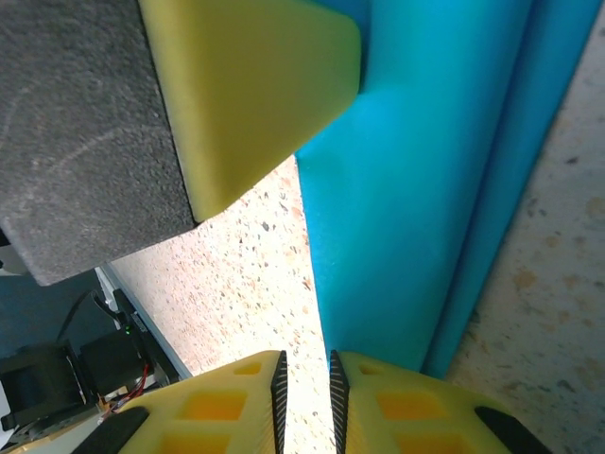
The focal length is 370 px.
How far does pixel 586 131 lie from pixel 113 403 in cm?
48.1

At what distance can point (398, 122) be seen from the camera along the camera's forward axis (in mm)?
66

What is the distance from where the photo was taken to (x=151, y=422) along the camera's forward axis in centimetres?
5.8

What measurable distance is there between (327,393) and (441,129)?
10.4 centimetres

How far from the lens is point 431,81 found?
0.194 feet

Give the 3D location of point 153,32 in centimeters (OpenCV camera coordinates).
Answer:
(-1.7, -2.3, 4.2)

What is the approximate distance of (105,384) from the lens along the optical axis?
392 millimetres

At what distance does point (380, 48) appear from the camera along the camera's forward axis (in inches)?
2.50

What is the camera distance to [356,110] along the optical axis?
2.84 inches

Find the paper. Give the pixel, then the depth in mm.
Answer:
(416, 208), 70 mm

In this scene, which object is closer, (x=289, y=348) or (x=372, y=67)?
(x=372, y=67)

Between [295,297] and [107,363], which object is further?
[107,363]

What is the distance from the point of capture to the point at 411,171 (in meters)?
0.07

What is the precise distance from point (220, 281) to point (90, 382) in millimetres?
309

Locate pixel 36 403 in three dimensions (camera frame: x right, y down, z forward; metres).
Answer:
(-0.249, 0.160, 0.340)

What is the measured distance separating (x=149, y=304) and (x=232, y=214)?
263mm

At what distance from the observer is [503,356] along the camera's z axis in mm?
70
